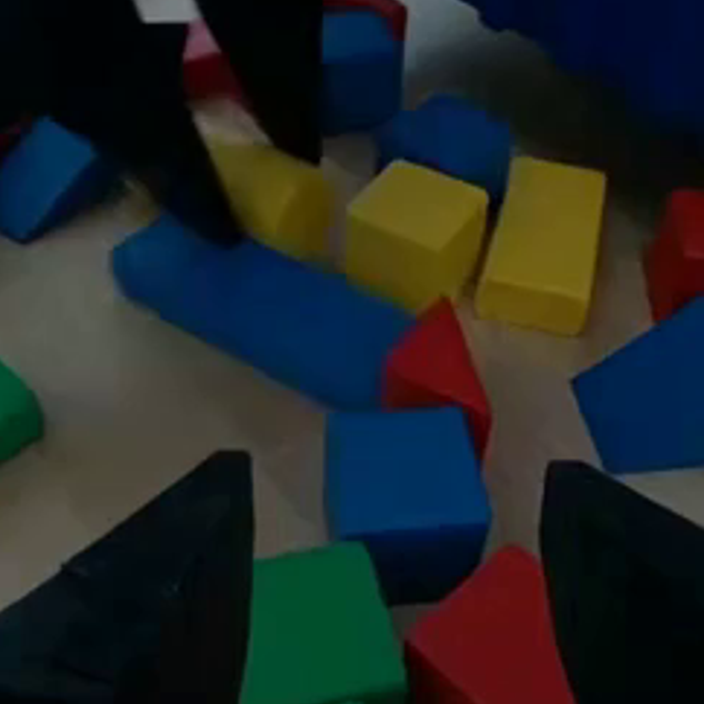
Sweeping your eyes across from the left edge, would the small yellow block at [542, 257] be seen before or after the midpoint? After.
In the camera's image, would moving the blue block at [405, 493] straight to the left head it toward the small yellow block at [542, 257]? No.
